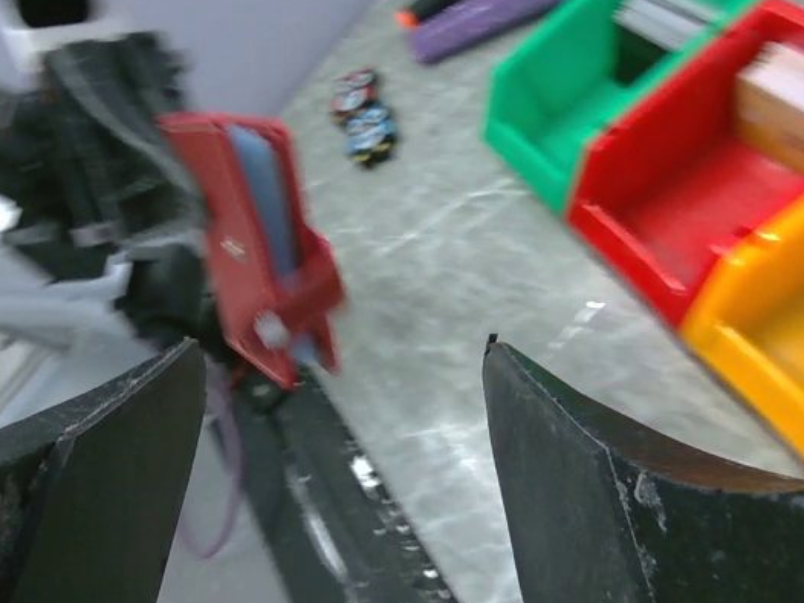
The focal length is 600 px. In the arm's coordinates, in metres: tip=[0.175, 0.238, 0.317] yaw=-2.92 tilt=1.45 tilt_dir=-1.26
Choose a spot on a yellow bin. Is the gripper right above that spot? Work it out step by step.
Yellow bin: pixel (763, 322)
Spot straight below the gripper: (652, 525)
Error right in the image: about 0.090 m
Error up in the image: about 0.109 m
Image right, in the arm's axes = (cos(yaw), sin(yaw)) = (cos(-2.92), sin(-2.92)) = (-0.976, -0.220)
Image up, in the arm's axes = (-sin(yaw), cos(yaw)) = (0.220, -0.976)
Move = error right * image right + error up * image up = 0.090 * (-0.976, -0.220) + 0.109 * (0.220, -0.976) = (-0.064, -0.126) m
Goal = tip + move = (0.175, 0.238) + (-0.064, -0.126) = (0.111, 0.112) m
Length of the move = sqrt((-0.064)^2 + (-0.126)^2) = 0.141 m
Lined up (within 0.02 m)? 0.141 >= 0.02, so no
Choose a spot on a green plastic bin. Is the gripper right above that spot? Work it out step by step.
Green plastic bin: pixel (557, 95)
Spot straight below the gripper: (652, 525)
Error right in the image: about 0.006 m (measured in the arm's xy plane; from this camera angle, the point appears left of the landing spot)
Error up in the image: about 0.338 m
Image right, in the arm's axes = (cos(yaw), sin(yaw)) = (cos(-2.92), sin(-2.92)) = (-0.976, -0.220)
Image up, in the arm's axes = (-sin(yaw), cos(yaw)) = (0.220, -0.976)
Move = error right * image right + error up * image up = 0.006 * (-0.976, -0.220) + 0.338 * (0.220, -0.976) = (0.069, -0.331) m
Goal = tip + move = (0.175, 0.238) + (0.069, -0.331) = (0.244, -0.093) m
Length of the move = sqrt(0.069^2 + (-0.331)^2) = 0.338 m
Lined up (within 0.02 m)? 0.338 >= 0.02, so no
